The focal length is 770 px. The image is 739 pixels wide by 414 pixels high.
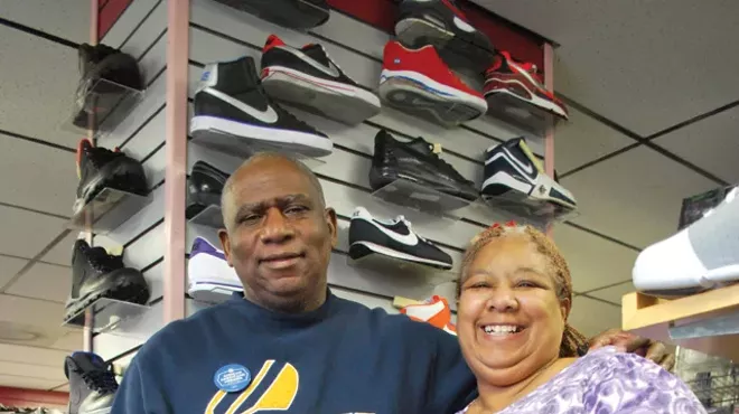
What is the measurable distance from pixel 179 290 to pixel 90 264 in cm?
37

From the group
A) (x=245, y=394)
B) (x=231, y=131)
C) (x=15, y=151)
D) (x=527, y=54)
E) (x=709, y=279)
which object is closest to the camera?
(x=709, y=279)

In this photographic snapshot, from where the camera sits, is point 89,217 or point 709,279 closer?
point 709,279

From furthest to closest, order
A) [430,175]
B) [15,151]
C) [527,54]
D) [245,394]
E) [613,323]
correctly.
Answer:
[613,323]
[15,151]
[527,54]
[430,175]
[245,394]

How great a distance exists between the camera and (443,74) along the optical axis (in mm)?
2412

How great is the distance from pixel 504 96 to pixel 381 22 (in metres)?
0.48

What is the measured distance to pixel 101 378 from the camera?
202 cm

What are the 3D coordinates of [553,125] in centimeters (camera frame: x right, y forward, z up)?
(68, 285, 30)

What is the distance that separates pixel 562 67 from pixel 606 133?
0.65m

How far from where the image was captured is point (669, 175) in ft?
13.0

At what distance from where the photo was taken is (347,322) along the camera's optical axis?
1472 mm

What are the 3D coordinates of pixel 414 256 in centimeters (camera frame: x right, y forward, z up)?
(13, 228, -15)

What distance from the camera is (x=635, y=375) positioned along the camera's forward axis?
99 cm

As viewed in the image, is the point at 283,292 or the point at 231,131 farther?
the point at 231,131

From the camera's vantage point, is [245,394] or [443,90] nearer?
[245,394]

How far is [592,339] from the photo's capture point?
1.48 meters

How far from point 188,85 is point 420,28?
0.79 meters

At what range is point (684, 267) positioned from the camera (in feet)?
3.56

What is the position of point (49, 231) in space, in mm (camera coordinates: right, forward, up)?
(-1862, 4500, -140)

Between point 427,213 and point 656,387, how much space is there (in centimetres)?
156

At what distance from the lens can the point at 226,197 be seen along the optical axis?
58.1 inches

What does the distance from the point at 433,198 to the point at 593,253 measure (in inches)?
118

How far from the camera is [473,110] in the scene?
249cm
